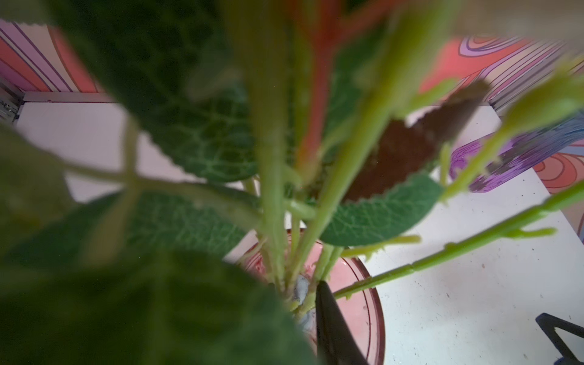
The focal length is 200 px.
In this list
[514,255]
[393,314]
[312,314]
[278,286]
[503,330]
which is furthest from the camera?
[514,255]

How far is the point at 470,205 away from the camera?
0.454 m

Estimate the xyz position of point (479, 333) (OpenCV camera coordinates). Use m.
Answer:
(0.317, 0.247, 0.348)

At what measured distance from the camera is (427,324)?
13.25 inches

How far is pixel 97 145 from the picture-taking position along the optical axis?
0.344 m

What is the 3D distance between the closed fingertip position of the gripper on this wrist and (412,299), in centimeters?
35.3

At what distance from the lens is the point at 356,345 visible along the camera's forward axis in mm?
61

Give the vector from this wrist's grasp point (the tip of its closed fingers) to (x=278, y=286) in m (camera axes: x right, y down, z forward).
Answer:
(-0.007, 0.002, 0.014)

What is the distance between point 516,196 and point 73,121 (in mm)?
942

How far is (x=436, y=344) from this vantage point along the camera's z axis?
32.7 centimetres

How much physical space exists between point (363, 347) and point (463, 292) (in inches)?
14.58

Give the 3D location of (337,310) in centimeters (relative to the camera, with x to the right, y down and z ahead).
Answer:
(1.6, 4.5, 7.5)

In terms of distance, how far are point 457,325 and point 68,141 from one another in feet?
2.337

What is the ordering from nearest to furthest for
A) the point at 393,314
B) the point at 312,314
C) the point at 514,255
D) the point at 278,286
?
the point at 278,286 → the point at 312,314 → the point at 393,314 → the point at 514,255

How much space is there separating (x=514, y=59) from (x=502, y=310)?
1.860 ft

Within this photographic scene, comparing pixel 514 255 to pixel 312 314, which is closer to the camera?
pixel 312 314

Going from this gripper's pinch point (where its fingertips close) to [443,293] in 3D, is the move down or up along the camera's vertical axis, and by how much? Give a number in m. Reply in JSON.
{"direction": "down", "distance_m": 0.139}

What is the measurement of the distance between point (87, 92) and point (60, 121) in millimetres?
73

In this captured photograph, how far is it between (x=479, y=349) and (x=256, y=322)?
1.604 feet

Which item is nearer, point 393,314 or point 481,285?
point 393,314

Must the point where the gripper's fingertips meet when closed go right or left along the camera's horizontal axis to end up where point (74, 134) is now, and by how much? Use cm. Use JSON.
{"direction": "left", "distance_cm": 37.0}

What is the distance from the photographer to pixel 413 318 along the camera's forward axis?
1.102 ft

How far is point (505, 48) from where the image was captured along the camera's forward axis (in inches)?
19.32

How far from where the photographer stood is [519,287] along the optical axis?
397mm

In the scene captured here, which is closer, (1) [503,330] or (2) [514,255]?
(1) [503,330]

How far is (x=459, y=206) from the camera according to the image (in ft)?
1.462

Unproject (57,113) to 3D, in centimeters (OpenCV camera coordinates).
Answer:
(-40.8, -10.6, 35.2)
